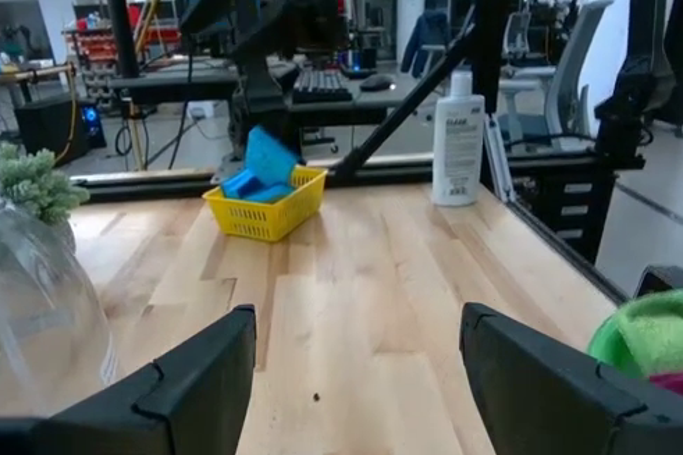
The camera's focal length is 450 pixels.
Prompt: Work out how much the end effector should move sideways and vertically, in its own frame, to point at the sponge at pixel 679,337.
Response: It's 110 millimetres to the right and 25 millimetres down.

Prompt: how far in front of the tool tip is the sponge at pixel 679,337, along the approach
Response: Close to 33 millimetres.

